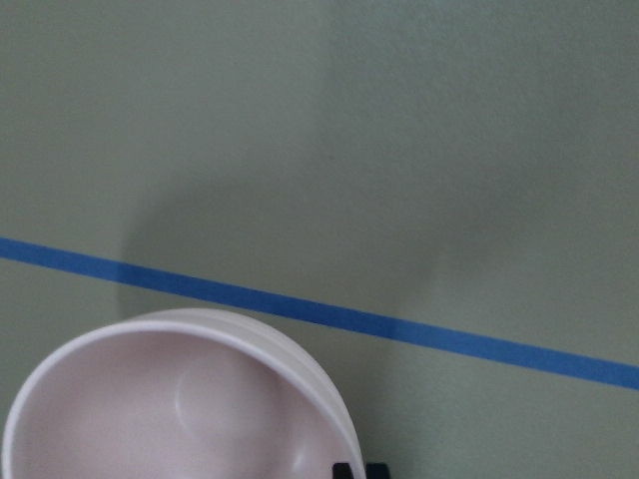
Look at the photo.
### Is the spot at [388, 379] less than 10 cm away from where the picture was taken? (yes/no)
no

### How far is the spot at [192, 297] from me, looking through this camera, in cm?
21.0 cm

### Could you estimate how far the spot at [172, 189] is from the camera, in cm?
20.2 cm

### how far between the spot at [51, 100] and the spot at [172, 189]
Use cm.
6.7 cm

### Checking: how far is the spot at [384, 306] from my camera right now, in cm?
19.9 cm

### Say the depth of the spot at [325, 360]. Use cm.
20.7 cm

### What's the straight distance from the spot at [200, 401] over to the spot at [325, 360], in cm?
5.7 cm

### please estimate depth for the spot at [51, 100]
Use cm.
20.3 cm

